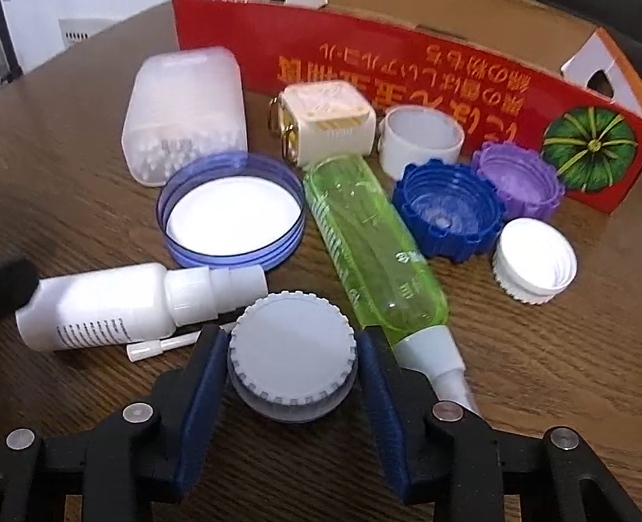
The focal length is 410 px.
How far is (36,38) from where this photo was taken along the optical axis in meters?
0.968

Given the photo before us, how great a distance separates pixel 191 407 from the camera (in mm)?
82

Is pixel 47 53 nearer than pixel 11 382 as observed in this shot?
No

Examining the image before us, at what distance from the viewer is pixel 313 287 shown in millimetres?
166

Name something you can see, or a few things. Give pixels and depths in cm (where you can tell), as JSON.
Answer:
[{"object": "clear plastic container", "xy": [187, 119]}, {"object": "white spray bottle", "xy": [127, 297], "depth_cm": 12.7}, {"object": "blue-rimmed lid", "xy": [231, 218], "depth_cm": 18.1}, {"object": "cream cube", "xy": [329, 122], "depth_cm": 19.0}, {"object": "wooden table", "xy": [596, 410], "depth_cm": 13.4}, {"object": "green bottle", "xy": [372, 244], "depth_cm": 14.7}]

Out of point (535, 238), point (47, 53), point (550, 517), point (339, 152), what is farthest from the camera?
point (47, 53)

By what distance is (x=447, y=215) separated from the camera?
0.597 ft

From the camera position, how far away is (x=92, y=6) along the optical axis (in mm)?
790

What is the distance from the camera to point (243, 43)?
0.232 meters

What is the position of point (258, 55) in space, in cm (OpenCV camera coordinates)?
(-3.9, -13.2, 23.6)

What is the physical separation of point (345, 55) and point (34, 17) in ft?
4.418

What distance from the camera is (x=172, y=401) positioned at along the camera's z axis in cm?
8.2

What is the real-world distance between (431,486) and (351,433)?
6.5 cm

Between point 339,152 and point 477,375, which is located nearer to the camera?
point 477,375

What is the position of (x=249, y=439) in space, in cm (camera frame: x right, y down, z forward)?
(-2.3, 6.1, 12.6)

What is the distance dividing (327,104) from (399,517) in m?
0.186

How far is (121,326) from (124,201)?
88mm

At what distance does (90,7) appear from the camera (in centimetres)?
79.6
